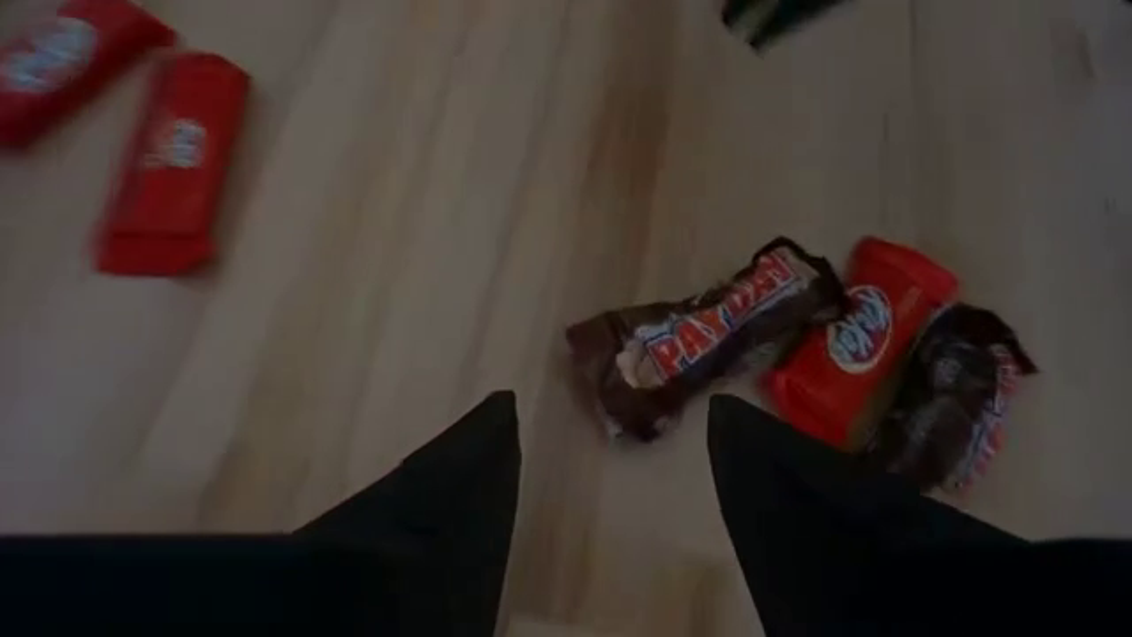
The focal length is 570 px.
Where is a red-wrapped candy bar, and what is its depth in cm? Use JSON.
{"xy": [76, 50], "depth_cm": 20.3}
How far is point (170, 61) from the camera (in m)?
0.208
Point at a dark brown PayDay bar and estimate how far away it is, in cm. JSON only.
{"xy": [655, 351], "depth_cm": 18.2}
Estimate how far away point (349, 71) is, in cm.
22.7
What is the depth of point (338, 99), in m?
0.221
